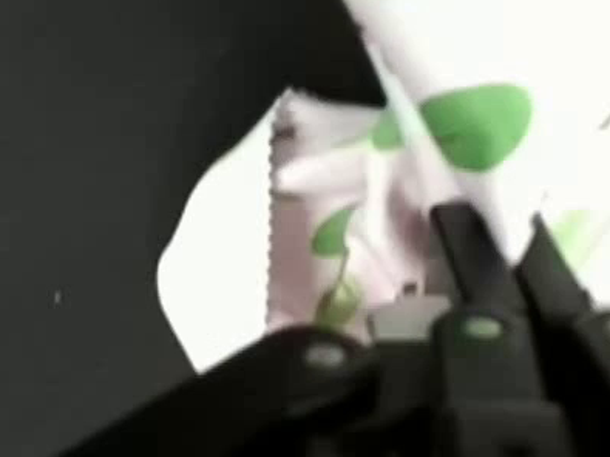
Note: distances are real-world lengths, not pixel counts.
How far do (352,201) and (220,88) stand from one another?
0.04 m

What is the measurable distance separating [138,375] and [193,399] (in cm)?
14.7

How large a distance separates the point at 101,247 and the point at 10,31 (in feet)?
0.17

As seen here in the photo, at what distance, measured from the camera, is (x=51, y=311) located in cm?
24.7

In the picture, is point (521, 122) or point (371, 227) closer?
point (521, 122)

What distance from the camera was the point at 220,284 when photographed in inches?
8.79

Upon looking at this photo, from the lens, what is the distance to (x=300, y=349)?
0.12 m

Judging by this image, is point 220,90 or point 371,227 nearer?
point 371,227

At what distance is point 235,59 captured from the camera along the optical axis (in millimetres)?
223

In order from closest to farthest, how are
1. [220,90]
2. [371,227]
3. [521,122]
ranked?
[521,122] → [371,227] → [220,90]

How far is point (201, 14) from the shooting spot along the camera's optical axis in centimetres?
21.8

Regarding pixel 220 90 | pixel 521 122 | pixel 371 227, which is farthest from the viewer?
pixel 220 90

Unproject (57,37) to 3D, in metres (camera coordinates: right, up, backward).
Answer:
(-0.048, 0.037, -0.217)

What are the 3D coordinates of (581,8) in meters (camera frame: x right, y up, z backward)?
(0.043, 0.034, -0.174)

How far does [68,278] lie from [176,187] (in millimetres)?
32

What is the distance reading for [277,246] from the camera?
0.21 metres

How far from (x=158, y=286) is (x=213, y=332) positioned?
0.03 metres

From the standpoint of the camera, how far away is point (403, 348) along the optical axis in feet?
0.44

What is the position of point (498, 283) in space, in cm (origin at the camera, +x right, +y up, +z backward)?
(2.4, -0.7, -14.3)

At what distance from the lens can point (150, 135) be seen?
229 millimetres

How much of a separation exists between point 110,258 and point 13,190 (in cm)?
2.5

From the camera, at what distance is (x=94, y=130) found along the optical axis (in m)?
0.23
